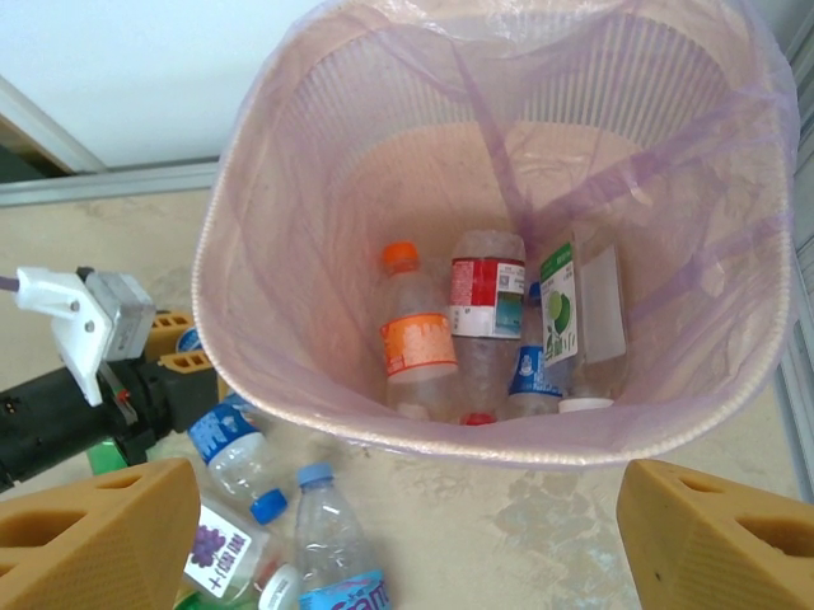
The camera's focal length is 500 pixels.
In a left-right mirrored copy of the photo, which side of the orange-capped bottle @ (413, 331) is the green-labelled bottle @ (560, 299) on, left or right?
left
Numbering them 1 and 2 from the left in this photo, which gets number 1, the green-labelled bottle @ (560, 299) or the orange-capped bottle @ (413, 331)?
the orange-capped bottle
